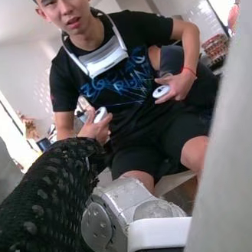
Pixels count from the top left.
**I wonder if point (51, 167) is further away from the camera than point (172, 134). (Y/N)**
N

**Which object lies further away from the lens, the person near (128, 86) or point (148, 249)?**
The person near (128, 86) is more distant.

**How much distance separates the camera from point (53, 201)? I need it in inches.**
Depth: 2.8 inches.

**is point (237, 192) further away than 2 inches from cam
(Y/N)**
Y

